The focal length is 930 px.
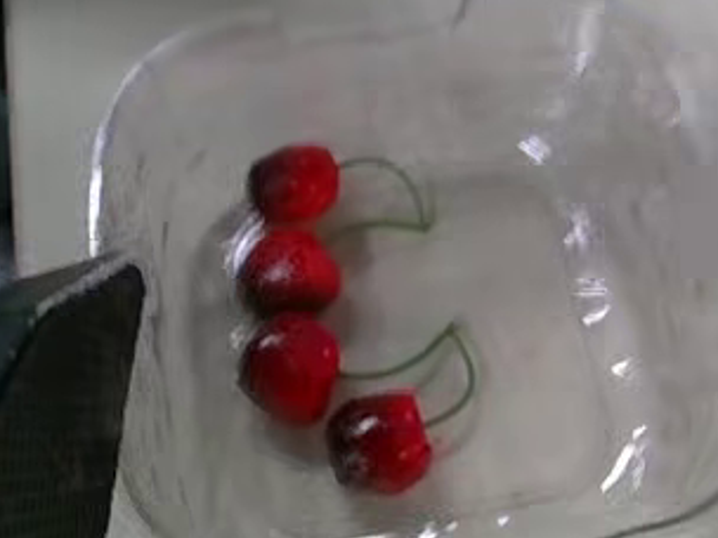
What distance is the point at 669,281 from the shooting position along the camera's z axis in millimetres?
295

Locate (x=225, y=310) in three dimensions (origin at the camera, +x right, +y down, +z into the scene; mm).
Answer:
(-43, 13, 300)

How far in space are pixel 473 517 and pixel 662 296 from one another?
3.65 inches

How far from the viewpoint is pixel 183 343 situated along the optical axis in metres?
0.296

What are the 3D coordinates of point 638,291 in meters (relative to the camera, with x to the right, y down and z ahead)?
(0.090, 0.007, 0.295)

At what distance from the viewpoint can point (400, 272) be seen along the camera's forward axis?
303mm

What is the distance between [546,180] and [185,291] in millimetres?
127

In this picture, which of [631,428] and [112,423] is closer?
[112,423]

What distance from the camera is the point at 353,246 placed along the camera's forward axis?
307mm

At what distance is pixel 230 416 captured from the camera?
28.6cm

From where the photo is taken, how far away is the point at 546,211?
0.308 m

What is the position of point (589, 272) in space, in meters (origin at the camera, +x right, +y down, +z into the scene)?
(0.075, 0.001, 0.299)

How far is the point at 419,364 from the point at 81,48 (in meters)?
0.175

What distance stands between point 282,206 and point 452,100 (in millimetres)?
77

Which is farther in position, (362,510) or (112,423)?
(362,510)

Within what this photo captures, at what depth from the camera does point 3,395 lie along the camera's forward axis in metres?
0.066

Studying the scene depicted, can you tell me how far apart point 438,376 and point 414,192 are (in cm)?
6.5

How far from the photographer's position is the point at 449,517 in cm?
27.2

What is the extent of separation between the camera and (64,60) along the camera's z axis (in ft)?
1.123
